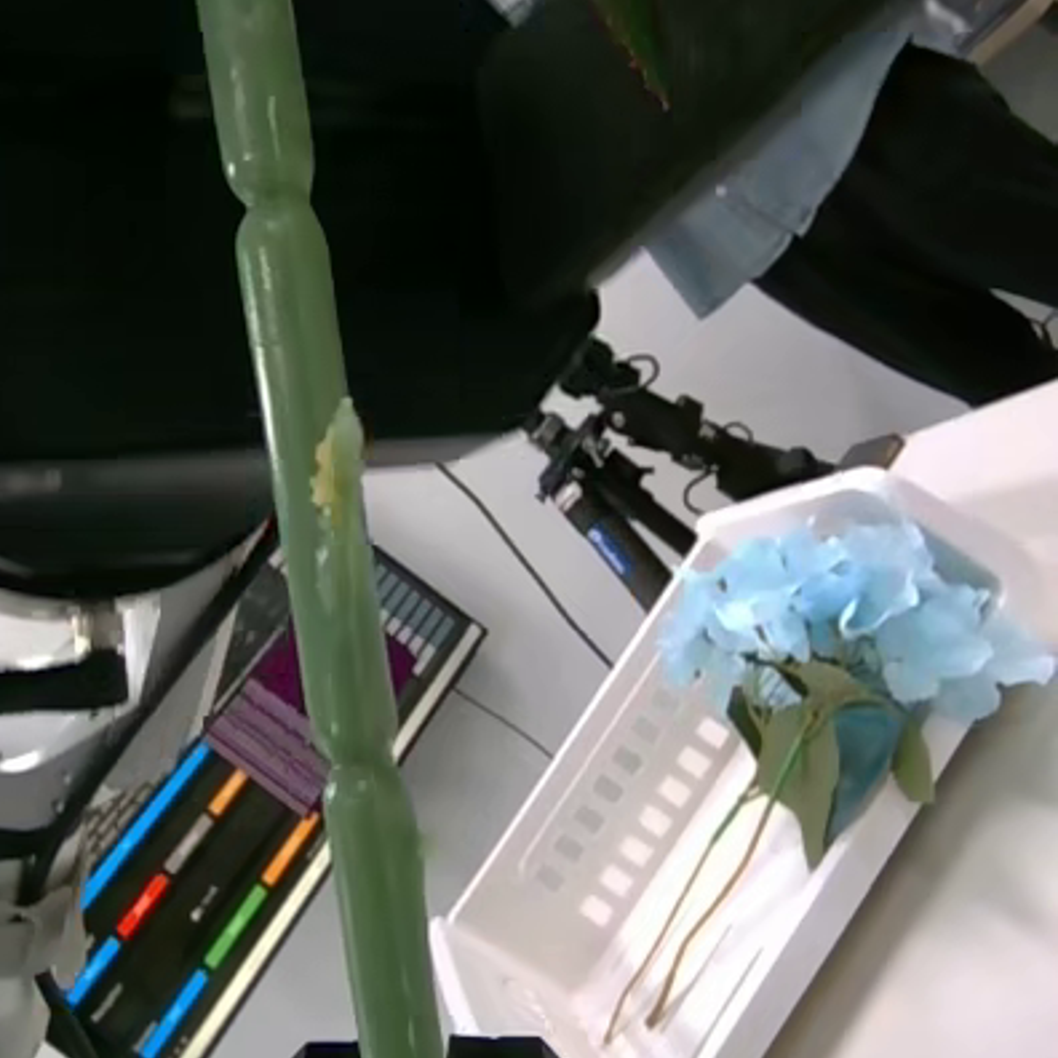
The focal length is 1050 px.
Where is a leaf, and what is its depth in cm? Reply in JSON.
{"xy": [912, 768], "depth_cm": 48.2}
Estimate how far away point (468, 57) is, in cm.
13.8
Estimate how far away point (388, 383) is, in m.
0.129
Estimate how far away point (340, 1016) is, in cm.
226.5
